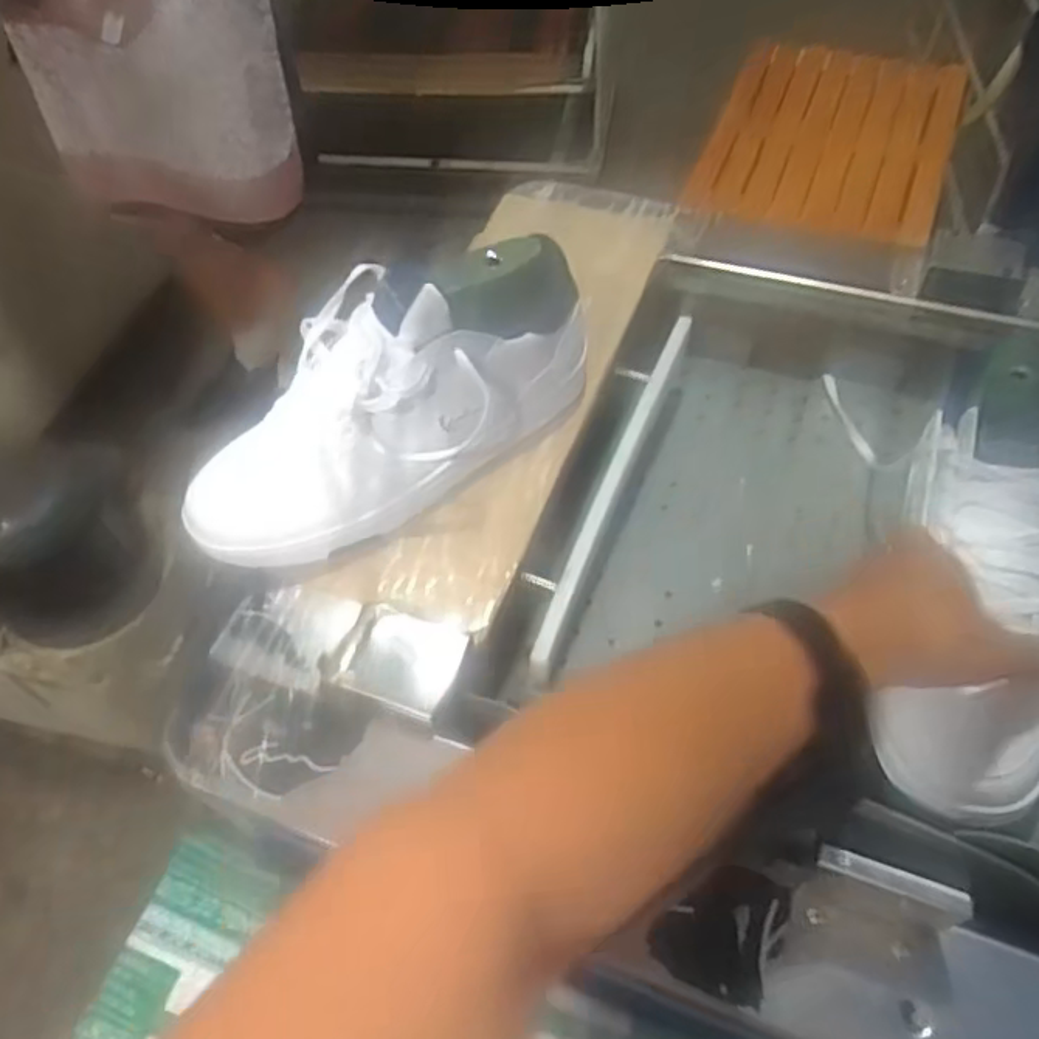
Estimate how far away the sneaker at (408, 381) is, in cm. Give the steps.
Opposite edges: (182, 526), (571, 272)
True size across the line of sight ≈ 30.4 cm
Size in the image = sqrt((571 - 182)^2 + (526 - 272)^2) = 465 px
Focal length ≈ 880 px
Distance = focal length * true size / size in the image = 880 * 30.4 / 465 = 57.5 cm
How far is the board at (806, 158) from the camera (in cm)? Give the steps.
Opposite edges: (712, 129), (948, 164)
True size across the line of sight ≈ 28.4 cm
Size in the image = sqrt((948 - 712)^2 + (164 - 129)^2) = 239 px
Distance = focal length * true size / size in the image = 880 * 28.4 / 239 = 104.6 cm
